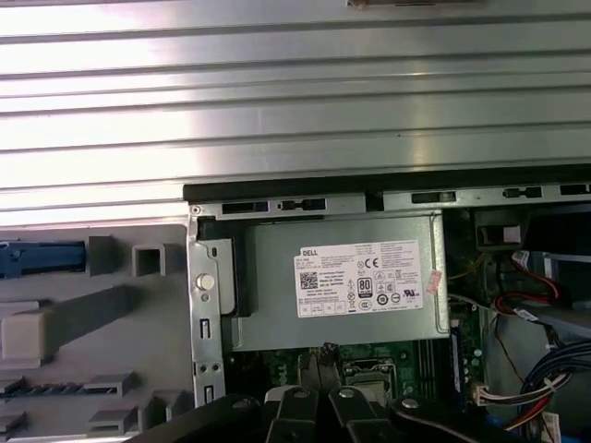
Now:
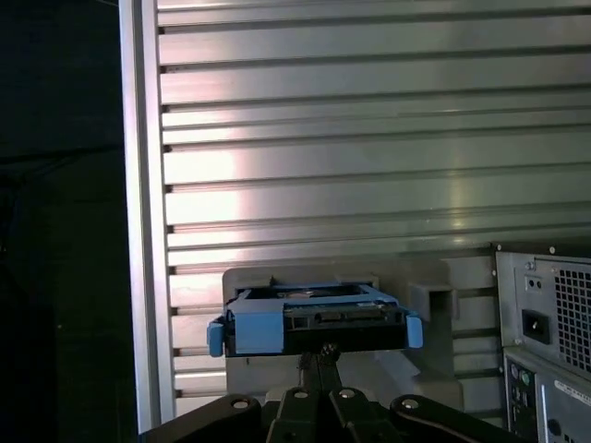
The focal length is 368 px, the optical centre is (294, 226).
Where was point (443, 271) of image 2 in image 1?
[182, 235]
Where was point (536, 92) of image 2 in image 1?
[279, 66]
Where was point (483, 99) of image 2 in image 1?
[227, 72]
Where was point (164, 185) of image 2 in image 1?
out of view
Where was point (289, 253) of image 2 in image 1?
[40, 218]
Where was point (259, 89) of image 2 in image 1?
[15, 65]
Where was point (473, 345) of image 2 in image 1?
hidden
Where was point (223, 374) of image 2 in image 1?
out of view
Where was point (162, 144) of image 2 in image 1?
out of view
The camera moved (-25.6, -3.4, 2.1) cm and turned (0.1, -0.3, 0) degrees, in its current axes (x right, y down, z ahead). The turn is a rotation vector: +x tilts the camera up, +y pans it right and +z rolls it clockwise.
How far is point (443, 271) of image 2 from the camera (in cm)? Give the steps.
Match in image 1: (182, 235)
Lens distortion: small
Corrected for the turn = (182, 235) rotated by (-0.1, 0.3, 0) degrees = (184, 236)
Parallax in x = 184 - 443 = -259 px
Pixels from centre = 184 - 294 = -110 px
Depth = (focal length * move right - pixels from centre * move ahead) / parallax = (368 * (-25.6) - (-110) * 2.1) / (-259) = (-9420.8 - (-231)) / (-259) = -9189.8 / (-259) = 35.5 cm
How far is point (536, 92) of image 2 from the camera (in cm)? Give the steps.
Match in image 1: (279, 66)
Lens distortion: small
Corrected for the turn = (279, 66) rotated by (-0.1, 0.3, 0) degrees = (281, 67)
Parallax in x = 281 - 536 = -255 px
Pixels from centre = 281 - 294 = -13 px
Depth = (focal length * move right - pixels from centre * move ahead) / parallax = (368 * (-25.6) - (-13) * 2.1) / (-255) = (-9420.8 - (-27.3)) / (-255) = -9393.5 / (-255) = 36.8 cm
